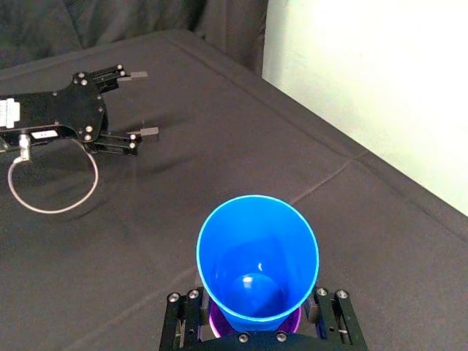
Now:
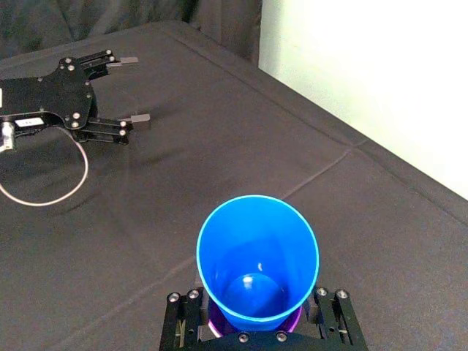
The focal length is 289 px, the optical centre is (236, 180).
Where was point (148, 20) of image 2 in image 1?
[154, 29]
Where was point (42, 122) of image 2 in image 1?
[56, 134]
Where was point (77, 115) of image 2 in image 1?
[90, 129]
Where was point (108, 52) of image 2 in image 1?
[119, 67]
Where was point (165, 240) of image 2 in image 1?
[171, 248]
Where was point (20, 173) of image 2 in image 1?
[31, 180]
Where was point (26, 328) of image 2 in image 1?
[39, 331]
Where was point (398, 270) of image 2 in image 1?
[393, 280]
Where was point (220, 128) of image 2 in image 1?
[224, 138]
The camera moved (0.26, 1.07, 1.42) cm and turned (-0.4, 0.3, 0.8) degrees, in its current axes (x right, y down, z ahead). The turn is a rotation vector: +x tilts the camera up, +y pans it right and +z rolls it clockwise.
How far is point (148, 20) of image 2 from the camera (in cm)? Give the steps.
Match in image 1: (154, 29)
Lens distortion: small
Corrected for the turn = (154, 29) rotated by (0.4, -0.3, -0.8) degrees = (150, 27)
Parallax in y = 27 - 20 = 7 px, too small to triangulate
Estimated depth ≈ 69.5 cm
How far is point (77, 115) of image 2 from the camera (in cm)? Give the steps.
Match in image 1: (90, 129)
Lens distortion: small
Corrected for the turn = (90, 129) rotated by (0.4, -0.3, -0.8) degrees = (87, 129)
Parallax in y = 129 - 115 = 14 px
Pixels from centre = 129 - 180 = -51 px
Depth = (focal length · move down - pixels from centre · move ahead) / parallax = (289 · 1.07 - (-51) · 1.42) / 14 = (309.23 - (-72.42)) / 14 = 381.65 / 14 = 27.3 cm
